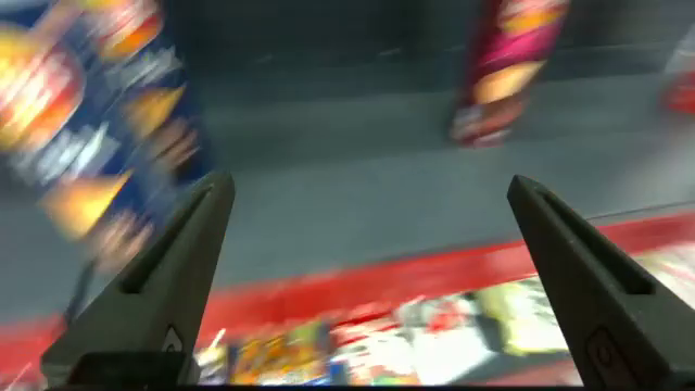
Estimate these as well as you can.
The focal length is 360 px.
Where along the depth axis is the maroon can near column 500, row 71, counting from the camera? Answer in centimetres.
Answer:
36.2 centimetres
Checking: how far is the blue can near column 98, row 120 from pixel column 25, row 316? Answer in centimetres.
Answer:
16.1 centimetres
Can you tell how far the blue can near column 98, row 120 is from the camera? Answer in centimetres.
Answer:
18.3 centimetres
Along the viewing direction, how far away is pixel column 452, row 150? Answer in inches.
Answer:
15.8 inches
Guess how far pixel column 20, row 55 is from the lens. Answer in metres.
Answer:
0.157 metres
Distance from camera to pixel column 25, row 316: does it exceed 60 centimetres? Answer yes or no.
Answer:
no
